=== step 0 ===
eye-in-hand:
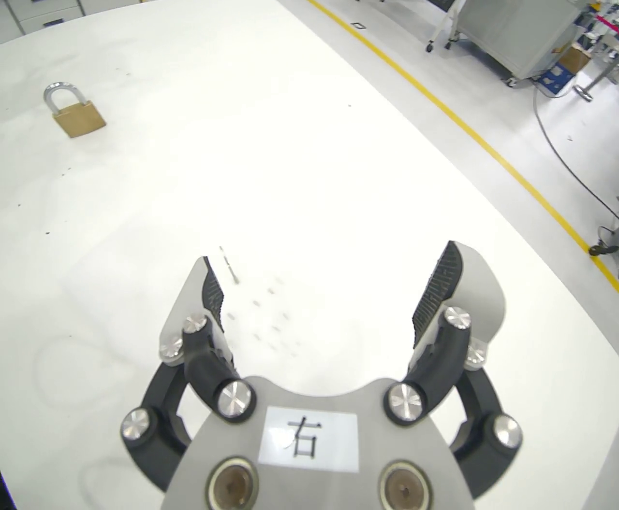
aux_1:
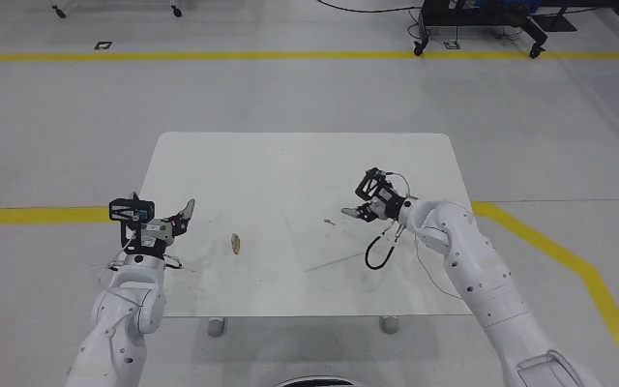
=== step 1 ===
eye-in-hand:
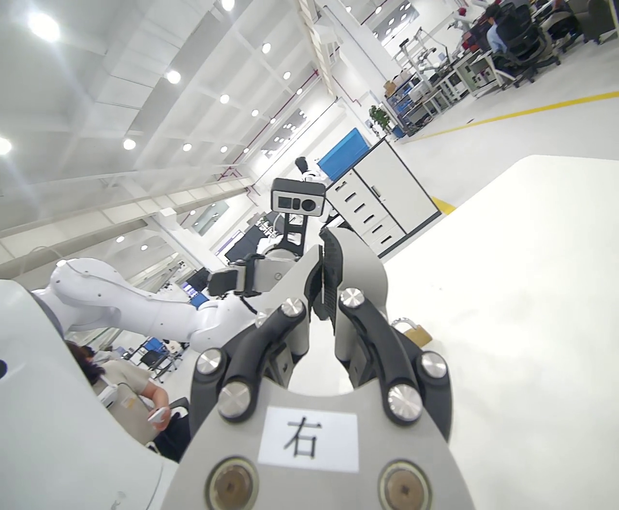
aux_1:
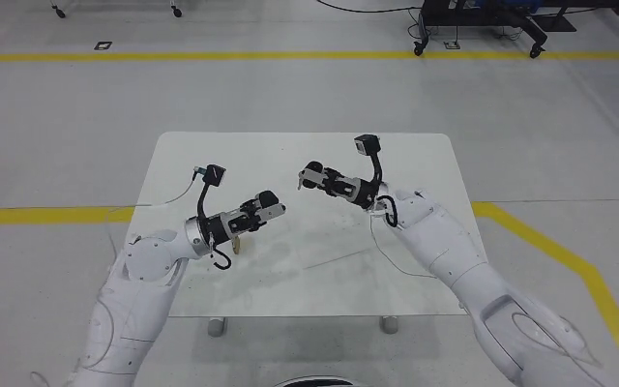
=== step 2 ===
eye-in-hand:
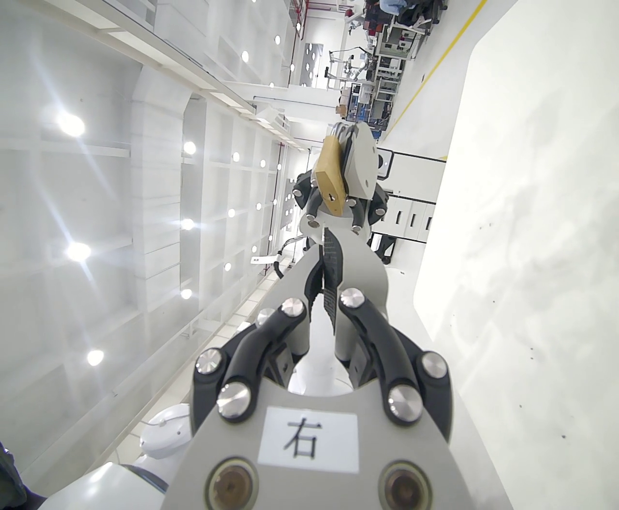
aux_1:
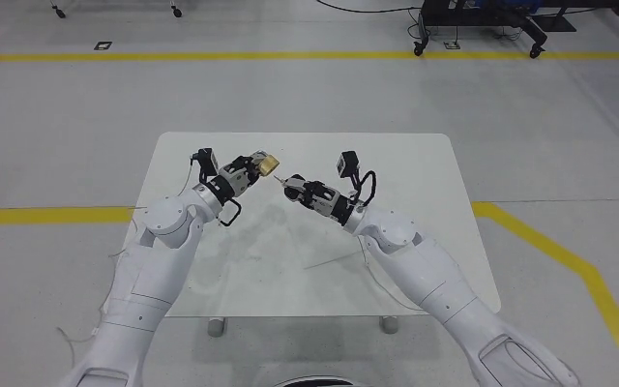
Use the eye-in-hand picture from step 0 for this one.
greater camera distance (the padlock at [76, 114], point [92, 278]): The padlock at [76, 114].
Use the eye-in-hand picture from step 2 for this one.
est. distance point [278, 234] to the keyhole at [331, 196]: 621.4 cm.
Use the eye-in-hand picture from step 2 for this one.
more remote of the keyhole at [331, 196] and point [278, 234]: Point [278, 234].
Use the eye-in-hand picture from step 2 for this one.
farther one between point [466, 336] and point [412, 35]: Point [412, 35].
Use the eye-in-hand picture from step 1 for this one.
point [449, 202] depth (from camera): 208.1 cm.
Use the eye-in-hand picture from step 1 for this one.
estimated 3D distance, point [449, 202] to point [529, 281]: 206.9 cm.
